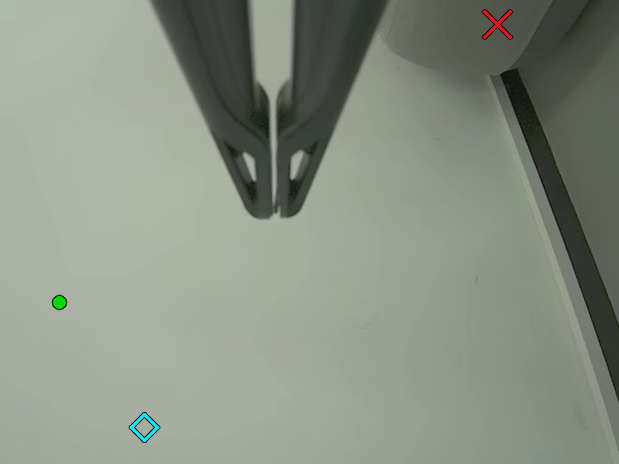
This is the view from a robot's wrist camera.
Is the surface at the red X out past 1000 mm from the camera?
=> No.
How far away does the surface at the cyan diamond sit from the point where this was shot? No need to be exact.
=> The surface at the cyan diamond sits about 524 mm away.
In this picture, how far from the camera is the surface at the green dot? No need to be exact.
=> Estimated at 593 mm.
